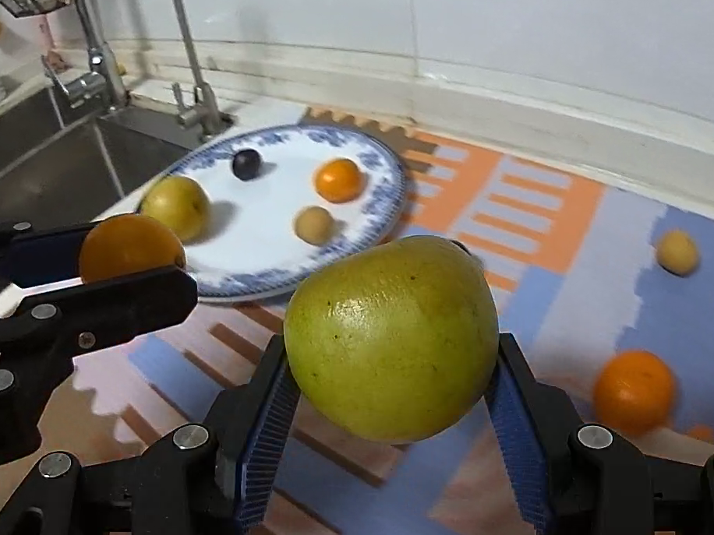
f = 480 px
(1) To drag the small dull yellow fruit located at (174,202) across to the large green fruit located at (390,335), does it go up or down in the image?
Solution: Down.
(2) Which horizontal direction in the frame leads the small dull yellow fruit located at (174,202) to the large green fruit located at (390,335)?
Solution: Right.
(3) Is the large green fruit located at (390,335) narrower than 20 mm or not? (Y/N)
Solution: N.
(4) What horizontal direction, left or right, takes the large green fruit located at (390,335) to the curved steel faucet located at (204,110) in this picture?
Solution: Left.
